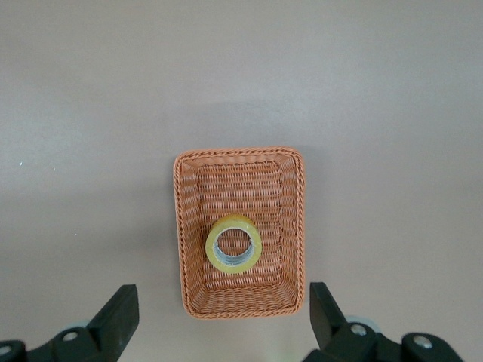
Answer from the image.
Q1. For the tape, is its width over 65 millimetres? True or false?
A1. True.

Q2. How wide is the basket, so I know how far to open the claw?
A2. Approximately 244 millimetres.

